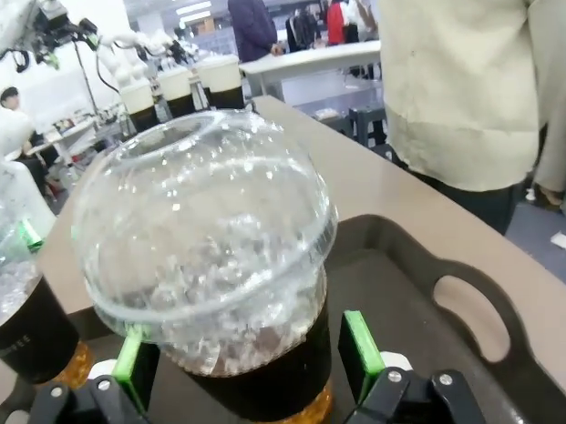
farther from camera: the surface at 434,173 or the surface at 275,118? the surface at 275,118
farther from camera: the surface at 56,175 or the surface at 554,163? the surface at 56,175
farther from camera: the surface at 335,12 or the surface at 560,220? the surface at 335,12
